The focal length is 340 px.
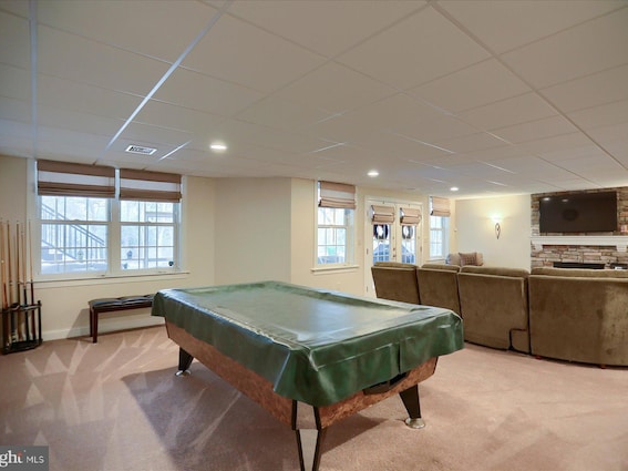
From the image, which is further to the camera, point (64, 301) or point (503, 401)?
point (64, 301)

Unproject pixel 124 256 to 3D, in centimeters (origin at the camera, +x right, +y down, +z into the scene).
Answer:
(-273, 30, 506)

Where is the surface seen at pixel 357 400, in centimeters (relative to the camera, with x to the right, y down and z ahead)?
(24, 90, 186)

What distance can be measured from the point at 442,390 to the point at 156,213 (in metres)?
4.61

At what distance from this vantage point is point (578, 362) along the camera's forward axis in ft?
11.3

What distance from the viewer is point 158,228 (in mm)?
5381

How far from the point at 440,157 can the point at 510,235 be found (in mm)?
5044

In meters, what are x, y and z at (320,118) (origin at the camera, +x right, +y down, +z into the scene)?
(0.06, -0.95, 2.76)

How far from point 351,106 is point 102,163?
3.71 m

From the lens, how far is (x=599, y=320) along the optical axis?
3216 millimetres

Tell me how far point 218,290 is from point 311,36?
252 centimetres

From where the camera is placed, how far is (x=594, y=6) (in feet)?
4.41

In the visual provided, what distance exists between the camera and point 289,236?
557 cm

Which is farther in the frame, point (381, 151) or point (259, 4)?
point (381, 151)

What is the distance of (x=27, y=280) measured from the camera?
4329mm

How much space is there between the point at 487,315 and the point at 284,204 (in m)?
3.37

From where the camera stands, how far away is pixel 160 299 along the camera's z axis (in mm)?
3201

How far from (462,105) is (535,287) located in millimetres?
2184

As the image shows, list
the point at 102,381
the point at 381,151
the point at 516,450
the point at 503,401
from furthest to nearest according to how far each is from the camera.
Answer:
the point at 381,151, the point at 102,381, the point at 503,401, the point at 516,450

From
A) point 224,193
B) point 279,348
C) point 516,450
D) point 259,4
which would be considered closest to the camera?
point 259,4

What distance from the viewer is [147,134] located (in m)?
3.27

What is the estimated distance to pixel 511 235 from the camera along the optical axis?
7.93m

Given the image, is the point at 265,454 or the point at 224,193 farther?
the point at 224,193
